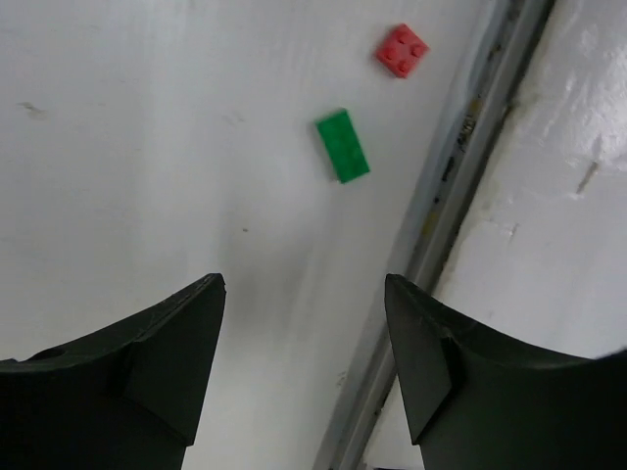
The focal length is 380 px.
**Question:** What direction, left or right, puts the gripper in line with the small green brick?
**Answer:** From what I can see, right.

